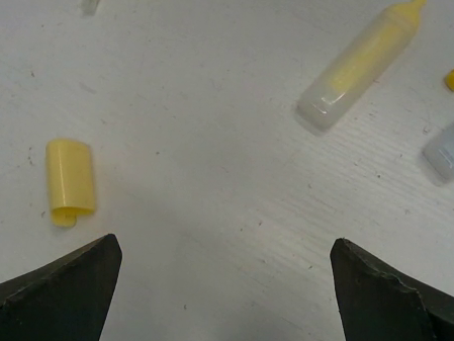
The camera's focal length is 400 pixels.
How big is the yellow cap seen at (x=69, y=158) along its longest side?
4.5 cm

what is distance of the yellow cap seen at (x=69, y=158) to the camera
20.9 cm

